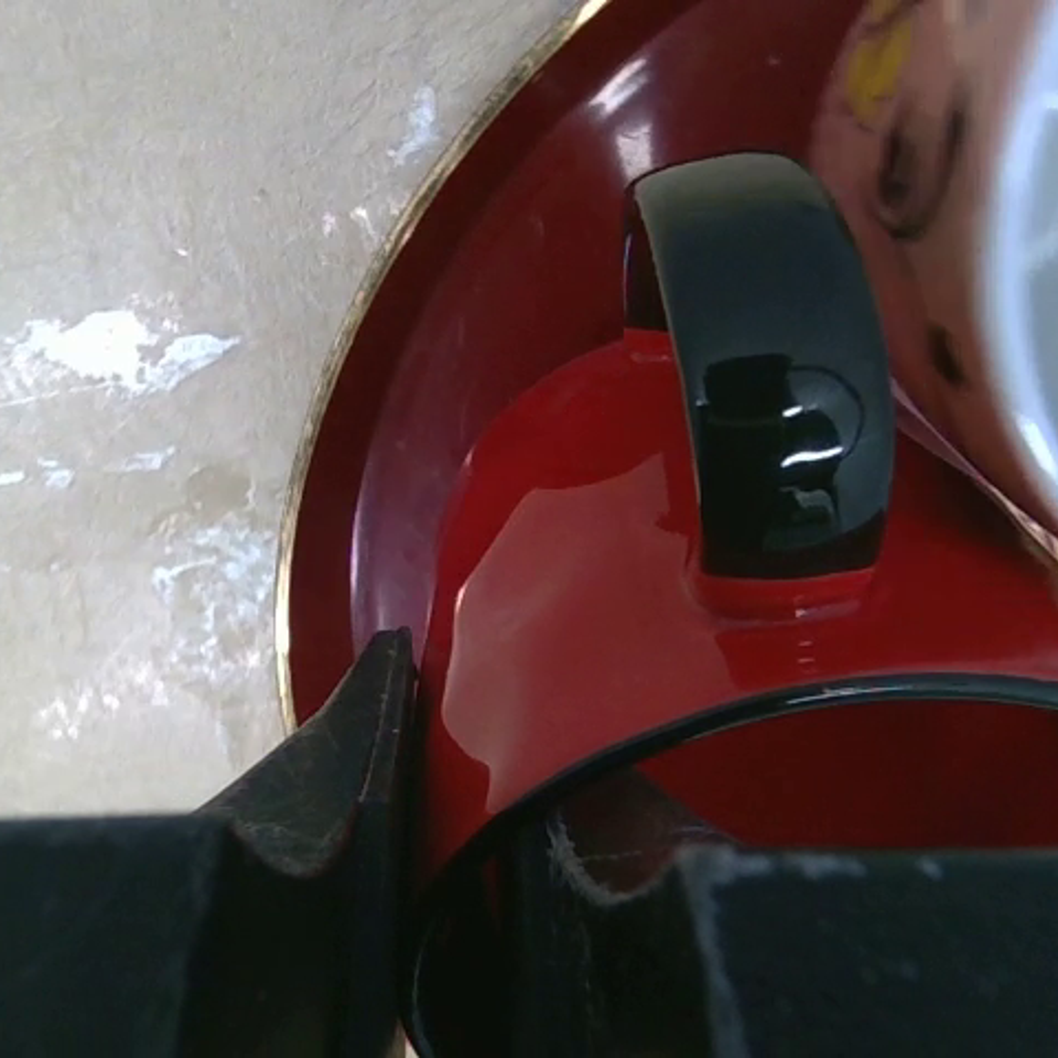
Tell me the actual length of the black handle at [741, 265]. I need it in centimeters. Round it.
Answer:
~4 cm
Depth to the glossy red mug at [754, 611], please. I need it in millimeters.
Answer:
~87 mm
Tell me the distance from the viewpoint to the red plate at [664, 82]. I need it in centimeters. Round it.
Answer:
~16 cm
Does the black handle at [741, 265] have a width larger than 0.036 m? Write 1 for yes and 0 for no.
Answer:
0
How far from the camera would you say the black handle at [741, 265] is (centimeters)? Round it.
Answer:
~8 cm
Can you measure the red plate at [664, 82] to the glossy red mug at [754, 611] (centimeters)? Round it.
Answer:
~11 cm
